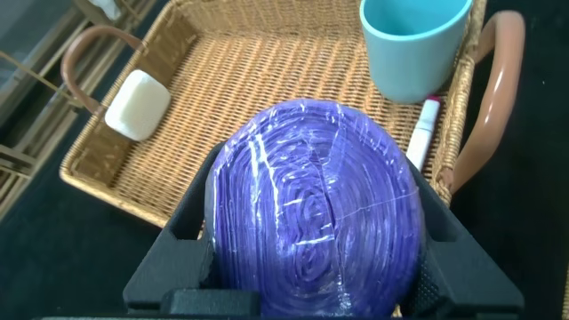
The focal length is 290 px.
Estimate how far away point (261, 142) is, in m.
0.093
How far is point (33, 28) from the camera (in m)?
1.621
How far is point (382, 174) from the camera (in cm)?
8.8
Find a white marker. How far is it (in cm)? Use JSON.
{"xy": [420, 133], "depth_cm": 25.1}
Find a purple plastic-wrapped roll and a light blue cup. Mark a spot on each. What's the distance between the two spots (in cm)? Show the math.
Purple plastic-wrapped roll: at (316, 204), depth: about 8.5 cm
Light blue cup: at (414, 44), depth: about 20.7 cm
Difference across the image: about 13.0 cm
Depth difference = 20.7 - 8.5 = 12.2 cm
Straight-line distance = sqrt(difference across the image^2 + depth difference^2) = sqrt(13.0^2 + 12.2^2) = 17.8 cm
